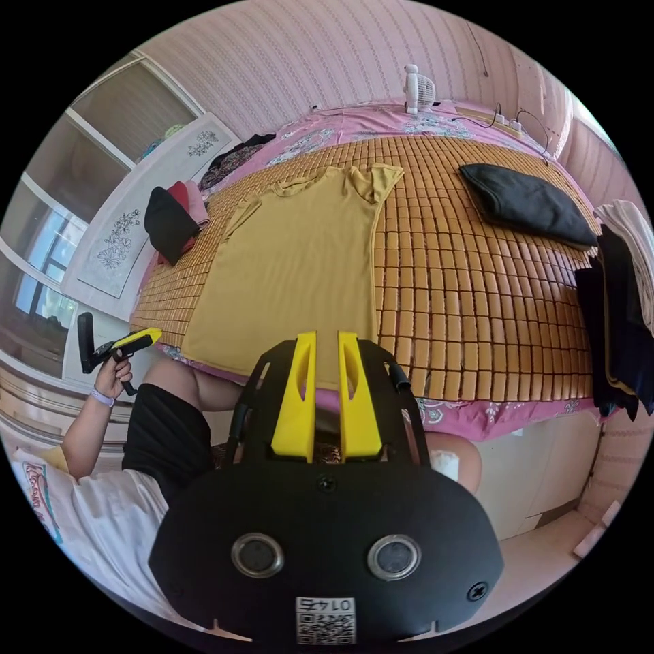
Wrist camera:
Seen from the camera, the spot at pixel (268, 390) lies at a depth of 7.9 cm.
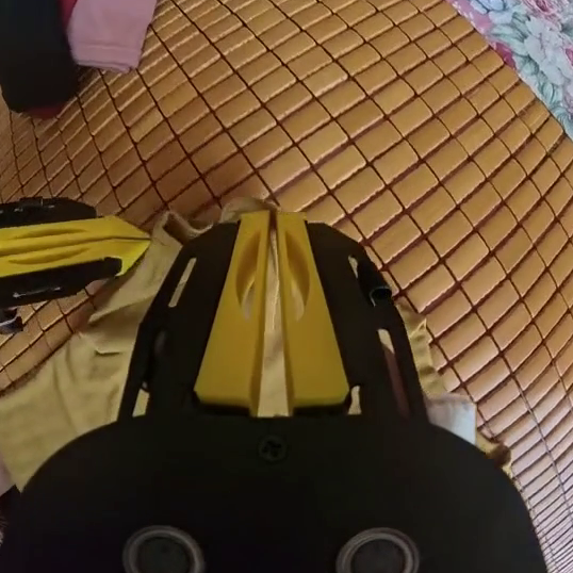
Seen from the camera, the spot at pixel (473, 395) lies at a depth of 19.3 cm.
